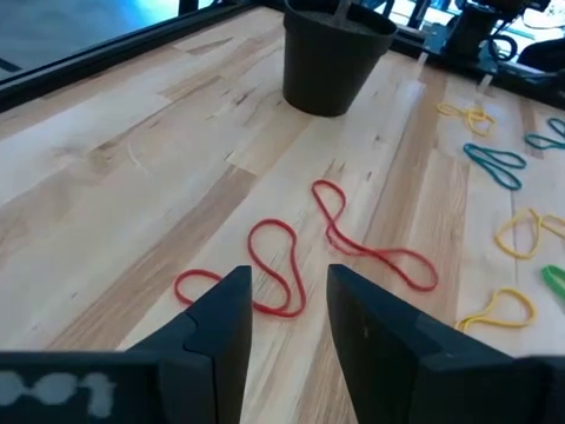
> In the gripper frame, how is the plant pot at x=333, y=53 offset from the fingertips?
6.3 cm to the right; 7.8 cm up; 31.7 cm forward.
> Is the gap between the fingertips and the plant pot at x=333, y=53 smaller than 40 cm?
Yes.
